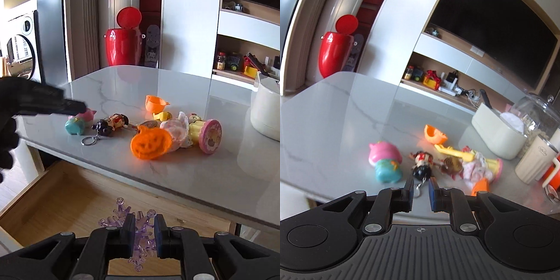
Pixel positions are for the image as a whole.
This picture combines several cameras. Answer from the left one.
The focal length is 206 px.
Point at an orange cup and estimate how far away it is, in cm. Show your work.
Location: (156, 101)
Opposite edges: (145, 100), (163, 110)
Apparent size = sqrt((163 - 145)^2 + (110 - 100)^2) = 21 px
True size: about 4.0 cm
Distance from the camera = focal length * true size / apparent size = 206 * 4.0 / 21 = 39.2 cm
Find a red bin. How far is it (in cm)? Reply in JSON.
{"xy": [124, 45], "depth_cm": 111.0}
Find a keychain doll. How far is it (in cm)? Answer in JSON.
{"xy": [112, 123], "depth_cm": 33.0}
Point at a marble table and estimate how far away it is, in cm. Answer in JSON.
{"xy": [195, 177], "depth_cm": 25.4}
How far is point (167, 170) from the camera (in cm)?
26.4
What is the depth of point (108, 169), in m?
0.264
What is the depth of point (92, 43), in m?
1.348
